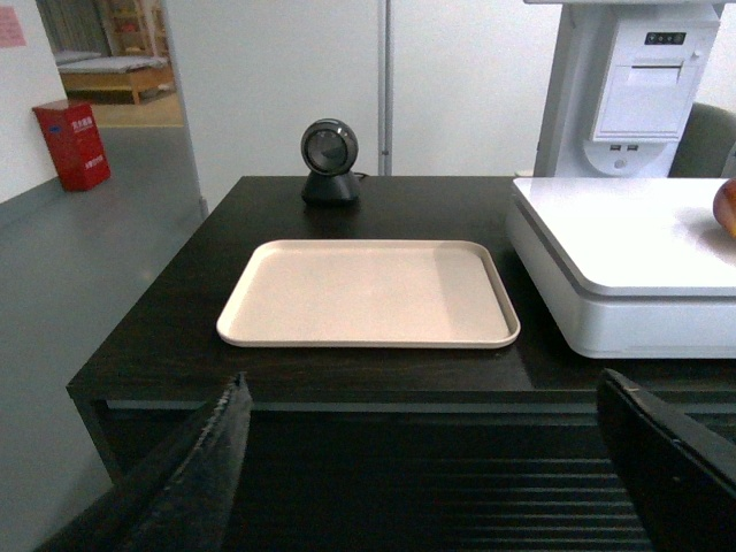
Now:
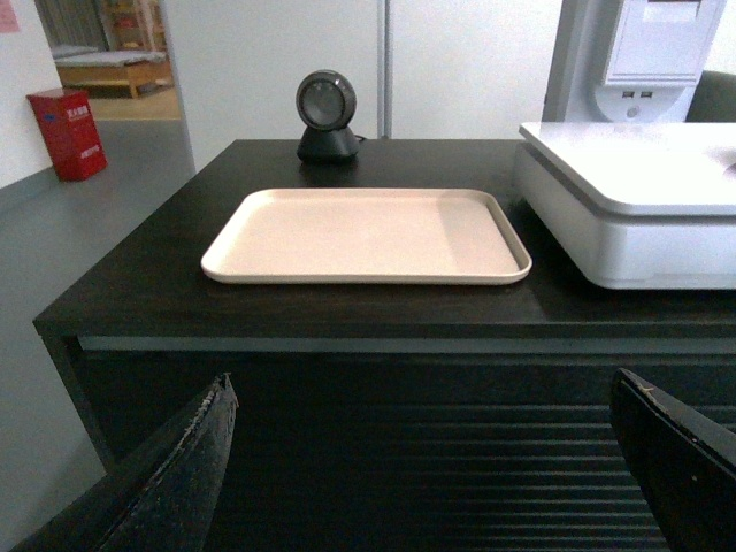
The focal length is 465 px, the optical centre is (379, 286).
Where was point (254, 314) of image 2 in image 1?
[267, 379]
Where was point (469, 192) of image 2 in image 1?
[465, 244]
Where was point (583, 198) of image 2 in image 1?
[567, 271]
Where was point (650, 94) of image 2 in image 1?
[636, 148]
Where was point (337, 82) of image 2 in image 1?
[339, 130]
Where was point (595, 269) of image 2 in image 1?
[576, 339]
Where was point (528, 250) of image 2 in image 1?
[517, 312]
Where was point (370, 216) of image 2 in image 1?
[372, 269]
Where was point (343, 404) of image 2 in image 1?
[347, 458]
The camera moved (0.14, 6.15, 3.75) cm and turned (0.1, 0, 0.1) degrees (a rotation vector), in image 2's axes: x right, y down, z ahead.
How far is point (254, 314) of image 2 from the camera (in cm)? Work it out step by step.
Same point in image 1: (267, 379)
Lens distortion: small
Without the rotation = (267, 379) rotated by (-0.1, 0, -0.1) degrees = (267, 380)
Shift in y = 380 - 314 = 66 px
Pixels from centre = 380 - 286 = 94 px
Depth = (focal length * move down - pixels from centre * move ahead) / shift = (465 * 6.15 - 94 * 3.75) / 66 = (2859.75 - 352.5) / 66 = 2507.25 / 66 = 38.0 cm
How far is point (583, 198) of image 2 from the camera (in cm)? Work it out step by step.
Same point in image 1: (567, 271)
Lens distortion: small
Without the rotation = (567, 271) rotated by (-0.1, 0, -0.1) degrees = (567, 271)
Shift in y = 271 - 198 = 73 px
Pixels from centre = 271 - 286 = -15 px
Depth = (focal length * move down - pixels from centre * move ahead) / shift = (465 * 6.15 - (-15) * 3.75) / 73 = (2859.75 - (-56.25)) / 73 = 2916 / 73 = 39.9 cm
